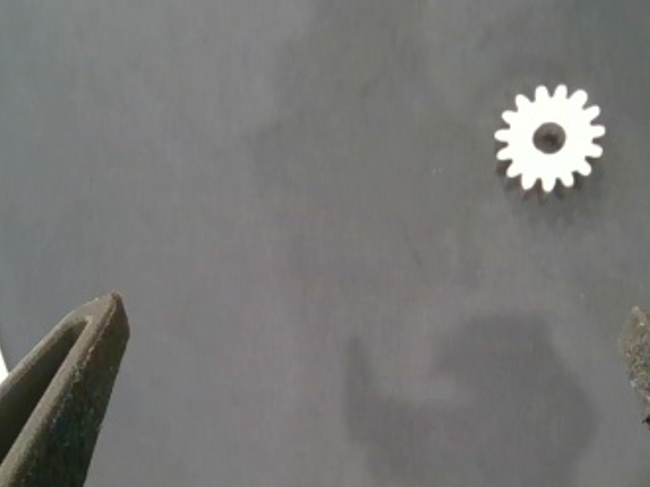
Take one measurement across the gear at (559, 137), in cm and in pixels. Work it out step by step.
Real size ≈ 4.6 cm
Edge pixels: (505, 143), (603, 133)
Size in the image = sqrt((603 - 505)^2 + (143 - 133)^2) = 99 px
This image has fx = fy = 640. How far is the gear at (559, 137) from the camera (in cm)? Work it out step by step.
Distance from the camera = focal length * real size / size in the image = 640 * 4.6 / 99 = 29.7 cm
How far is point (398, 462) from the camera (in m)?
0.371
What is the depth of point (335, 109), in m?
0.364
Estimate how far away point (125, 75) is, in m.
0.392
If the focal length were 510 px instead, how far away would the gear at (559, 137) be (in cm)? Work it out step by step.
Distance from the camera = focal length * real size / size in the image = 510 * 4.6 / 99 = 23.7 cm
